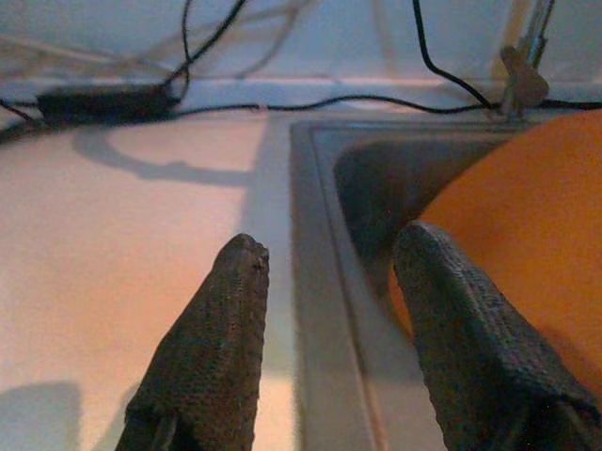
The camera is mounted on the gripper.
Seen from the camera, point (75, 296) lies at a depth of 18.0 cm.
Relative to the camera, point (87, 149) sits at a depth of 33.9 cm.
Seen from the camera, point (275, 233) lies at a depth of 22.9 cm.
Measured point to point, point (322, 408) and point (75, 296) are 13.0 cm apart.
